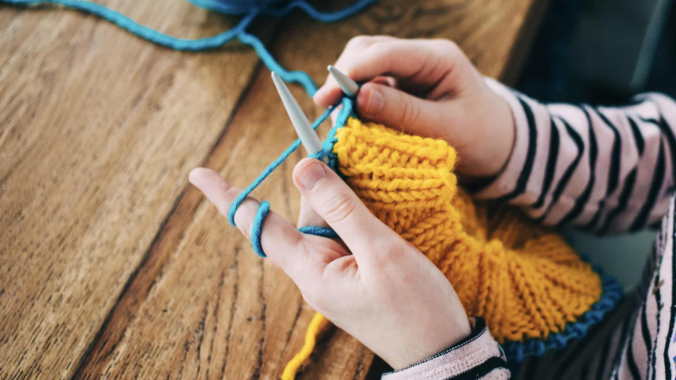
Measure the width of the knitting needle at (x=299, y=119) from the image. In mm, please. About 8 mm.
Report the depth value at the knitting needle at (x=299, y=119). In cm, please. It's roughly 25.6 cm from the lens.
